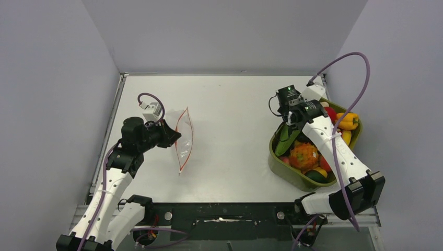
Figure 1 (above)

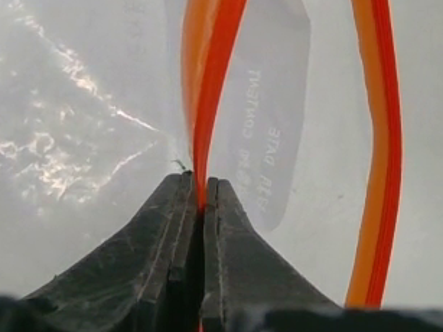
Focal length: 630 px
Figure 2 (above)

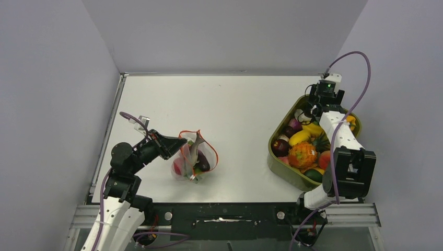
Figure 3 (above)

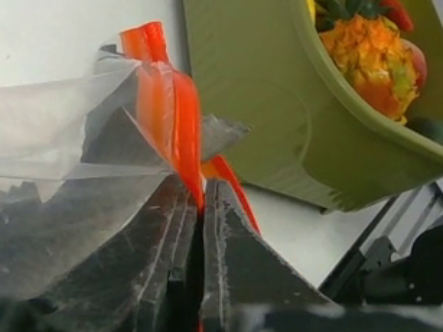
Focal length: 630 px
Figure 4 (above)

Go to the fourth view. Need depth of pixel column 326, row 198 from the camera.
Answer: 0.607 m
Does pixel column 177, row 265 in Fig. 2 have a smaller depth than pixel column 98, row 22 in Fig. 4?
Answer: yes
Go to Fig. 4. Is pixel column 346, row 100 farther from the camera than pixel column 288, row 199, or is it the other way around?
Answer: pixel column 288, row 199
